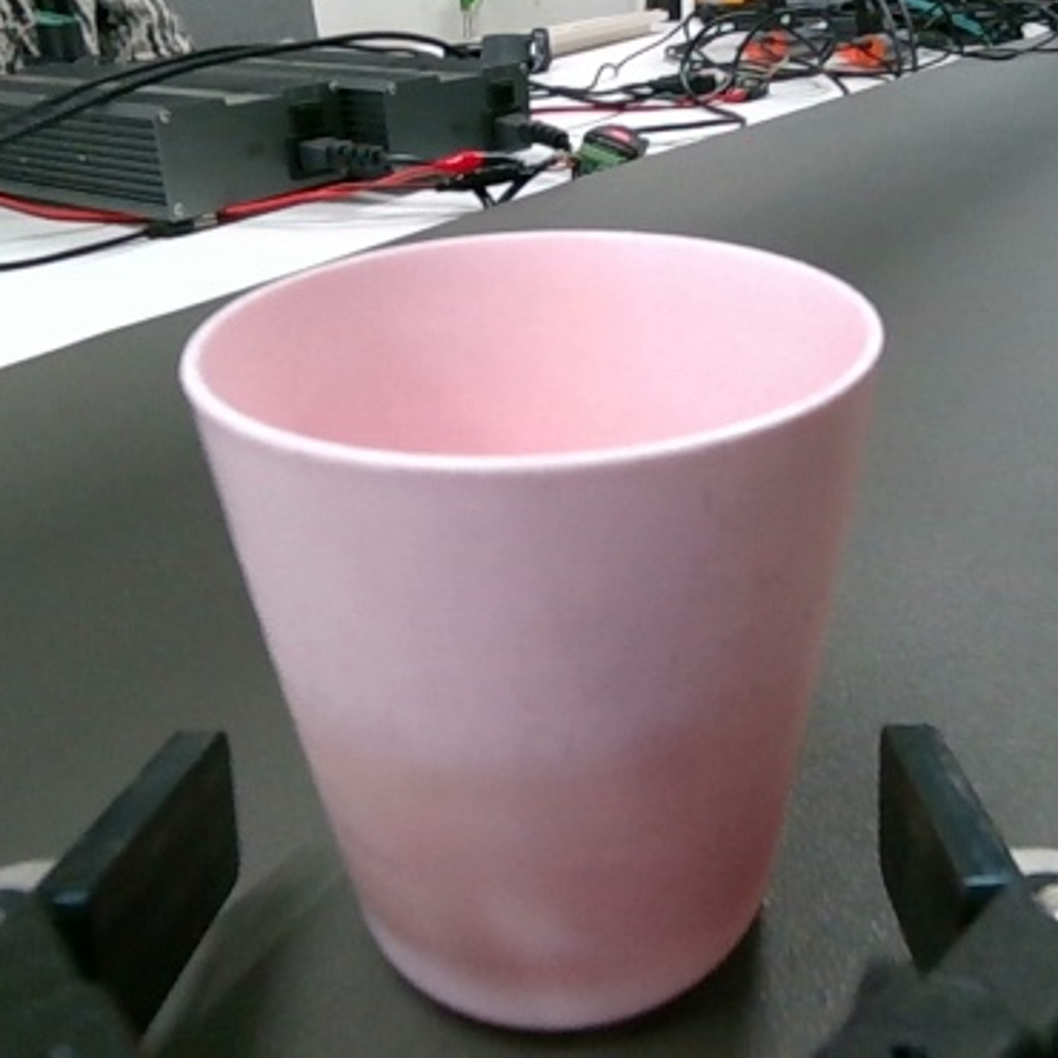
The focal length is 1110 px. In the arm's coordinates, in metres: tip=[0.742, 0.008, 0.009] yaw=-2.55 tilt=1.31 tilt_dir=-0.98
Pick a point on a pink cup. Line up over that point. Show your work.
Pink cup: pixel (539, 473)
Spot straight below the gripper: (564, 818)
Gap right in the picture: about 0.005 m, ignoring height (the point only appears left of the landing spot because of the viewpoint)
Gap up in the picture: about -0.052 m, ignoring height (the point only appears above the landing spot because of the viewpoint)
Picture right, in the arm's axes = (cos(yaw), sin(yaw)) = (cos(-2.55), sin(-2.55)) = (-0.830, -0.558)
Picture up, in the arm's axes = (-sin(yaw), cos(yaw)) = (0.558, -0.830)
Move = gap right * picture right + gap up * picture up = 0.005 * (-0.830, -0.558) + (-0.052) * (0.558, -0.830) = (-0.033, 0.040) m
Target = tip + move = (0.742, 0.008) + (-0.033, 0.040) = (0.709, 0.048) m
Length of the move = sqrt((-0.033)^2 + 0.040^2) = 0.052 m
Lined up already (within 0.02 m)? 0.052 >= 0.02, so no
